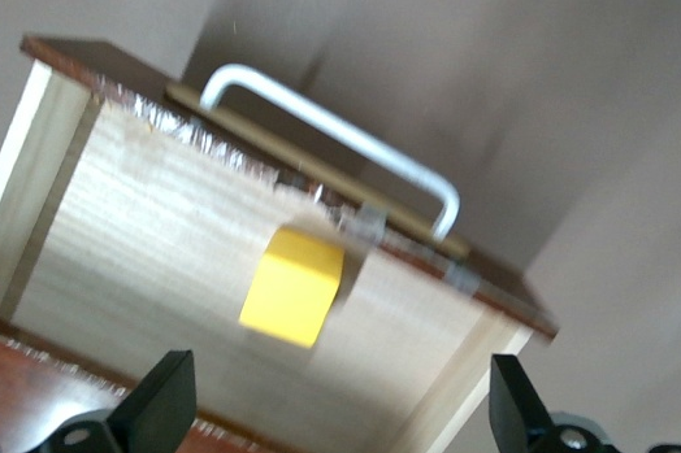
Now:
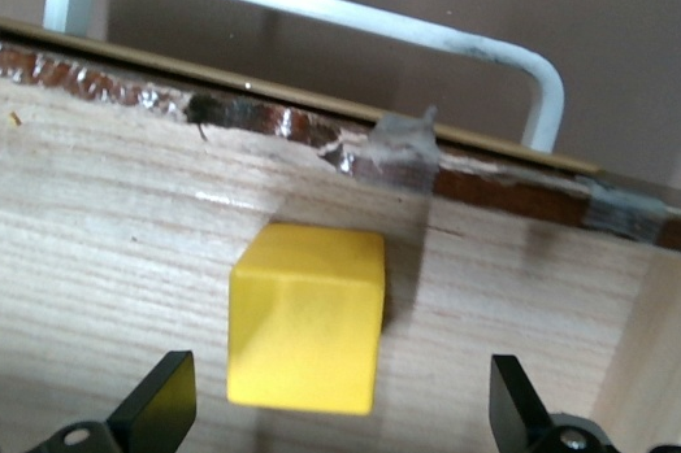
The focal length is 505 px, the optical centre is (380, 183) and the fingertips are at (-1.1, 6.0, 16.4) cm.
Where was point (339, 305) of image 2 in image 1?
[314, 286]
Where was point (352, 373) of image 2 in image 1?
[309, 322]
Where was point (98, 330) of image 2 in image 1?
[157, 259]
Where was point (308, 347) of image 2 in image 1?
[291, 303]
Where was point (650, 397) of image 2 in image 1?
[461, 379]
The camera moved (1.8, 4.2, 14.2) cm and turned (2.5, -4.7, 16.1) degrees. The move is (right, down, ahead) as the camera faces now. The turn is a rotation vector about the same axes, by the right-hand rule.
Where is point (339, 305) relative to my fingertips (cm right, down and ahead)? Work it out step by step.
In image 1: (314, 286)
Lens distortion: small
Corrected for the turn = (314, 286) rotated by (-2.5, 4.7, -16.1) degrees = (389, 317)
Disparity in x = 389 - 339 = 50 px
Pixels from centre = 389 - 380 = 9 px
Depth = (focal length * move right - pixels from centre * move ahead) / disparity = (505 * 1.8 - 9 * 14.2) / 50 = (909 - 127.8) / 50 = 781.2 / 50 = 15.6 cm
Right of the camera = (x - centre x) * depth / focal length = (339 - 380) * 15.6 / 505 = -1.3 cm
Down from the camera = (y - centre y) * depth / focal length = (305 - 183) * 15.6 / 505 = 3.8 cm
From the fingertips = (right, down, depth) - fingertips = (-1.3, 3.8, 15.6) - (-1.1, 6.0, 16.4) = (-0.2, -2.2, -0.8) cm
Between the fingers? no
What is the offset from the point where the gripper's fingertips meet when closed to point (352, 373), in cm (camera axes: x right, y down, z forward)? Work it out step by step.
In image 1: (309, 322)
Lens distortion: small
Corrected for the turn = (309, 322) rotated by (-2.5, 4.7, -16.1) degrees = (394, 354)
Disparity in x = 394 - 352 = 42 px
Pixels from centre = 394 - 380 = 14 px
Depth = (focal length * move right - pixels from centre * move ahead) / disparity = (505 * 1.8 - 14 * 14.2) / 42 = (909 - 198.8) / 42 = 710.2 / 42 = 16.9 cm
Right of the camera = (x - centre x) * depth / focal length = (352 - 380) * 16.9 / 505 = -0.9 cm
Down from the camera = (y - centre y) * depth / focal length = (373 - 183) * 16.9 / 505 = 6.4 cm
From the fingertips = (right, down, depth) - fingertips = (-0.9, 6.4, 16.9) - (-1.1, 6.0, 16.4) = (0.2, 0.4, 0.5) cm
Between the fingers? yes
